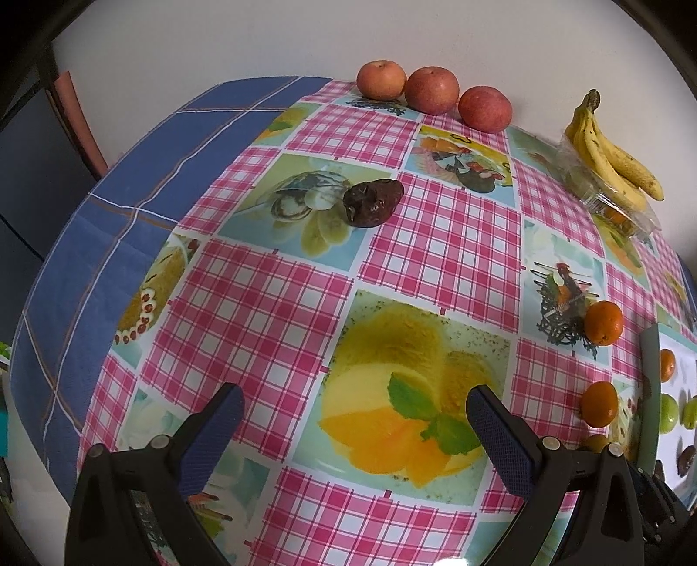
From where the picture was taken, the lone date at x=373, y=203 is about 6.8 inches away.
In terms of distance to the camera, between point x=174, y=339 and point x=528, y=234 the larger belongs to point x=528, y=234.
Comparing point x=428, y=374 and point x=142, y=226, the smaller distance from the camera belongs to point x=428, y=374.
